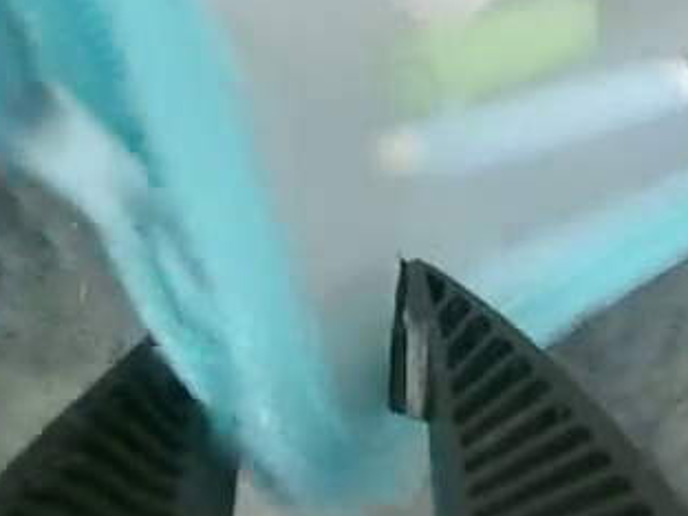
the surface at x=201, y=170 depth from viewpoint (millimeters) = 115
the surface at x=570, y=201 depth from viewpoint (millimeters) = 192
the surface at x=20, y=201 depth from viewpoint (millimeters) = 198
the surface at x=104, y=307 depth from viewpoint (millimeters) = 199
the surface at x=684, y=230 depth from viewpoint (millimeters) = 204
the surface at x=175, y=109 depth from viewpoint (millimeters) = 113
